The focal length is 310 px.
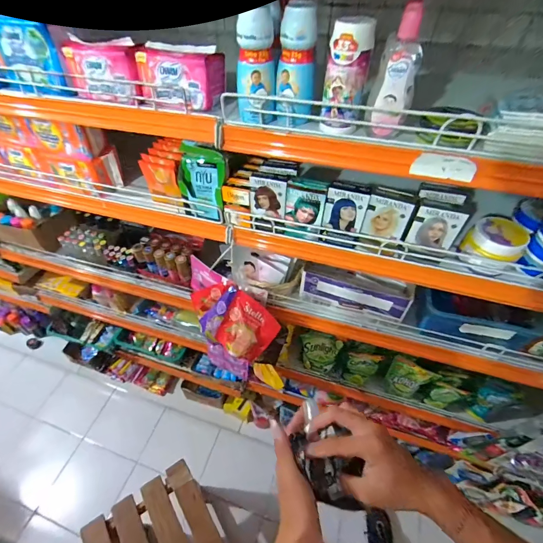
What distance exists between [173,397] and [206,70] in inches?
53.93

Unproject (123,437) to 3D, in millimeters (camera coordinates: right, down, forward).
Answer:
(-698, 784, 1383)

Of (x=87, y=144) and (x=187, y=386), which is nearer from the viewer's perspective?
(x=87, y=144)

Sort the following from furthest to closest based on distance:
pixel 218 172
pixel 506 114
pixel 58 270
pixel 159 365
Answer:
pixel 159 365
pixel 58 270
pixel 218 172
pixel 506 114

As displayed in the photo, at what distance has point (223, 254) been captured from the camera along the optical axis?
2.127ft

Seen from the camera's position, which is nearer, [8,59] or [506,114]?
[506,114]

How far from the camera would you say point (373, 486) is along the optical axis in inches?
13.11

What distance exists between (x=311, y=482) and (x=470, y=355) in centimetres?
48.7

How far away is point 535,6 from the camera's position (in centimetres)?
68.6

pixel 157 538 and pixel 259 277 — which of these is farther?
pixel 157 538

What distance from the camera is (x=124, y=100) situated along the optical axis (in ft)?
1.636

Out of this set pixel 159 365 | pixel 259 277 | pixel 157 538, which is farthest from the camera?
pixel 159 365

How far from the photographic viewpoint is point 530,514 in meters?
1.032

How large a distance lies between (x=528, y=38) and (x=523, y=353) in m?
0.658

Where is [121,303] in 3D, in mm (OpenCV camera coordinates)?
(-528, 113, 1052)

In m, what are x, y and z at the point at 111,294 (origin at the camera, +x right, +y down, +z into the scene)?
(-0.555, 0.083, 1.036)

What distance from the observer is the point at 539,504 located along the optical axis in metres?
0.977

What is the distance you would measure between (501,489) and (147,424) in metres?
1.402

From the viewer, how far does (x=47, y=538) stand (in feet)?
3.645

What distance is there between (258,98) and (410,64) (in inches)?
7.26

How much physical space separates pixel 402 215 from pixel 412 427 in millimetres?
828

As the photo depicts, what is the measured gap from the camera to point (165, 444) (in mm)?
1358

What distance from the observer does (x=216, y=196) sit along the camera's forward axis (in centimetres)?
58.0
